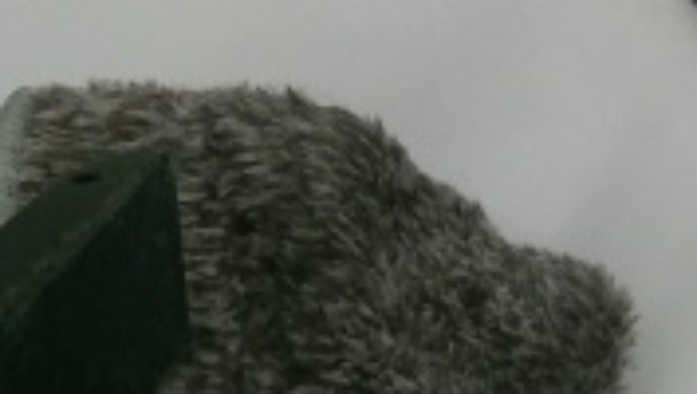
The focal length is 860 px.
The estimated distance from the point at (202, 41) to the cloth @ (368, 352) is 4.7 in.
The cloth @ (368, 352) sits 5.0 in from the camera.
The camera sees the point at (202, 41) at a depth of 8.7 in.
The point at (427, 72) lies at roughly 8.6 in from the camera.
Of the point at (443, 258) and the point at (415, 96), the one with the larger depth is the point at (415, 96).
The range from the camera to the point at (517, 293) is 6.1 in.
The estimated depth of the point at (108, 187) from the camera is 3.4 in.
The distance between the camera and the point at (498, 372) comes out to 6.0 in.
